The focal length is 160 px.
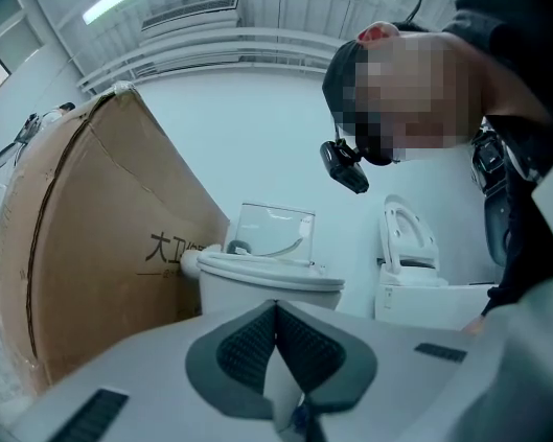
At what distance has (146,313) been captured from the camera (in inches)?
10.89

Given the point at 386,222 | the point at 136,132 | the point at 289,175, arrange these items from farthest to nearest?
the point at 289,175, the point at 386,222, the point at 136,132

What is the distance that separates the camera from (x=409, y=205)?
37.72 inches

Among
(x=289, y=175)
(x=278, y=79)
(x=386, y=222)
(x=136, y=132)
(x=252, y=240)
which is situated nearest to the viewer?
(x=136, y=132)

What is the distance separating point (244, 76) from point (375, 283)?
91.96 inches

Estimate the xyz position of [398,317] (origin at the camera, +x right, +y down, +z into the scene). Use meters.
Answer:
(0.602, 0.471, 0.593)

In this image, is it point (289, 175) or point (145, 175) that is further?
point (289, 175)

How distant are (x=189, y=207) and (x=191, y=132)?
107.2 centimetres

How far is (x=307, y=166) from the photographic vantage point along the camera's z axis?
42.35 inches

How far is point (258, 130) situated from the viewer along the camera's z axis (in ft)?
3.78

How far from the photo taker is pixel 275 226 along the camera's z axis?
712mm

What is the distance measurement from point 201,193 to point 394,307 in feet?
3.25

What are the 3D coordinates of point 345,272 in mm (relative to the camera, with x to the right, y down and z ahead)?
(418, 310, 890)

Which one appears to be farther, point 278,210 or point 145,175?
point 278,210

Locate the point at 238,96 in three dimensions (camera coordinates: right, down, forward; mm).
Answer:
(-360, -1216, 1286)

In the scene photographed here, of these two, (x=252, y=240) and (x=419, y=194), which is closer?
(x=252, y=240)

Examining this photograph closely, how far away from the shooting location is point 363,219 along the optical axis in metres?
0.99

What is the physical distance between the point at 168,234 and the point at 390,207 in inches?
46.11

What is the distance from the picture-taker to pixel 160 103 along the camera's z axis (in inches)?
49.15

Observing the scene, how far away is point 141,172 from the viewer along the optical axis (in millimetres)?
239

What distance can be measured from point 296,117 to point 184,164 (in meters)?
1.21

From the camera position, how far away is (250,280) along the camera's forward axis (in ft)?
0.72

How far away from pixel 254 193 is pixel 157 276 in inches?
29.64
